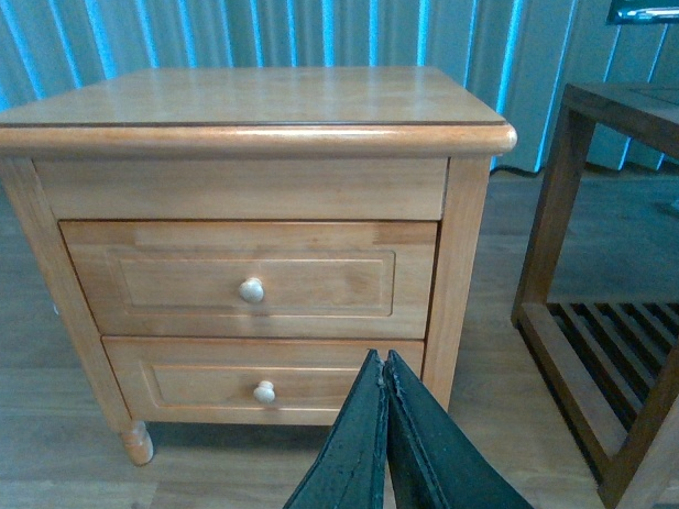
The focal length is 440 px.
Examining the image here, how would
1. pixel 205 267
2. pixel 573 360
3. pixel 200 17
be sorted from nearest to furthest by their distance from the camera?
pixel 205 267, pixel 573 360, pixel 200 17

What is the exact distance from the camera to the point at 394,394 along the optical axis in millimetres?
82

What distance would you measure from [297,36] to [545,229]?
1052 mm

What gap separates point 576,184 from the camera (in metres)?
0.74

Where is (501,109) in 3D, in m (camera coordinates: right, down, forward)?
(0.583, -0.524, 1.586)

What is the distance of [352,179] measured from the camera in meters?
0.39

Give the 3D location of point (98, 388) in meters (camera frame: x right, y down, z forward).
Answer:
(-0.305, 0.170, 0.545)

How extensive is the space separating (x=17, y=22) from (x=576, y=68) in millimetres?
1835

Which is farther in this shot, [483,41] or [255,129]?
[483,41]

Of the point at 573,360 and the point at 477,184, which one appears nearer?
the point at 477,184

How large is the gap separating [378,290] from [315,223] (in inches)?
3.94

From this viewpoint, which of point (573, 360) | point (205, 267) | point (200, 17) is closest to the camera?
point (205, 267)

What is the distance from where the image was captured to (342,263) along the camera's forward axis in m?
0.44

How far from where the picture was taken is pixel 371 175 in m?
0.39

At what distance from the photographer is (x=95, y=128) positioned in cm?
37.1

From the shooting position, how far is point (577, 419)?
0.66 meters

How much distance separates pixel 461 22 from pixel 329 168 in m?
1.28

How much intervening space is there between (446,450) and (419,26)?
1567 mm

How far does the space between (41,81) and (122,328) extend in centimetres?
140.8

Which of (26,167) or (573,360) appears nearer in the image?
(26,167)

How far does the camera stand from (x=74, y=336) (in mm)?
501

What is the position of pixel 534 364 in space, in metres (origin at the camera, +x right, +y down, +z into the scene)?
(0.365, 0.206, 0.816)

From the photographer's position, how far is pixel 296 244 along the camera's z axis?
0.43m
